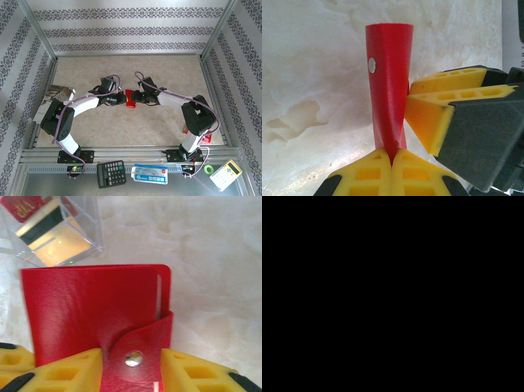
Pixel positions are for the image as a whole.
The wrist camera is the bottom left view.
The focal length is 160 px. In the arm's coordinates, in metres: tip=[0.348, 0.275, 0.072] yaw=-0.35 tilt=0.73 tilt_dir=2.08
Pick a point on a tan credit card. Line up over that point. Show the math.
Tan credit card: at (57, 243)
Going straight down, the gripper lands at: (132, 356)
Error right in the image ≈ -0.121 m
Error up in the image ≈ 0.096 m
Image right, in the arm's axes = (cos(yaw), sin(yaw)) = (cos(-0.35), sin(-0.35)) = (0.939, -0.343)
Image up, in the arm's axes = (-sin(yaw), cos(yaw)) = (0.343, 0.939)
Move = error right × image right + error up × image up = -0.121 × (0.939, -0.343) + 0.096 × (0.343, 0.939) = (-0.081, 0.132) m
Target = tip + move = (0.348, 0.275) + (-0.081, 0.132) = (0.267, 0.407) m
Length of the move = √((-0.081)² + 0.132²) = 0.155 m
Lined up before the move (within 0.02 m)? 0.155 ≥ 0.02, so no
